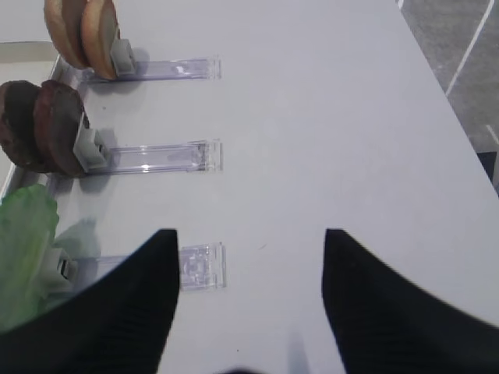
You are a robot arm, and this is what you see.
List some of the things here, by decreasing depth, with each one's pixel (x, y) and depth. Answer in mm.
1. white tray: [33, 61], 508 mm
2. clear plastic rail: [210, 68], 497 mm
3. clear plastic rail: [201, 156], 411 mm
4. brown burger patty: [18, 99], 342 mm
5. brown burger patty: [58, 110], 340 mm
6. clear plastic rail: [203, 266], 336 mm
7. green lettuce leaf: [29, 217], 280 mm

